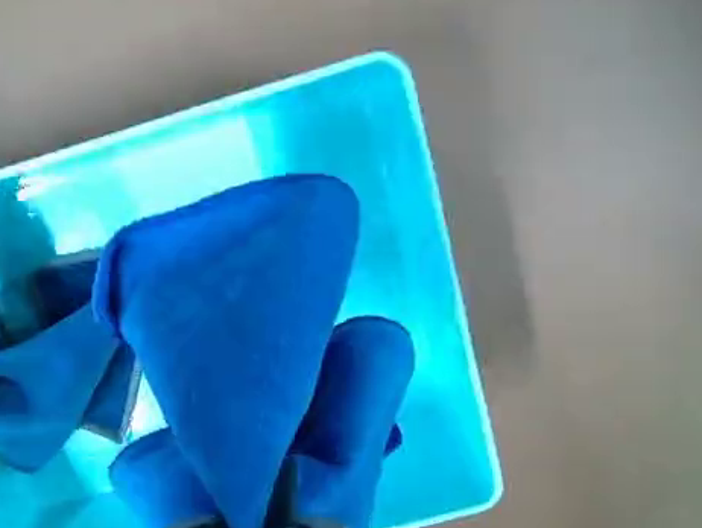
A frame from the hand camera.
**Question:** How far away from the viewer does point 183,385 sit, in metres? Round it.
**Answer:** 0.14 m.

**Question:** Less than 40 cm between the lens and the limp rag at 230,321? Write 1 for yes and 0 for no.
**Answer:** 1

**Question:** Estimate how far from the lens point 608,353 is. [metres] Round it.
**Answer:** 0.42 m.

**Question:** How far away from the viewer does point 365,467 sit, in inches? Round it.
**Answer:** 6 in.

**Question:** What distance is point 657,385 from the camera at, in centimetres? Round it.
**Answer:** 42 cm.

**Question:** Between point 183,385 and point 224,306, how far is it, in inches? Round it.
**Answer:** 1 in.

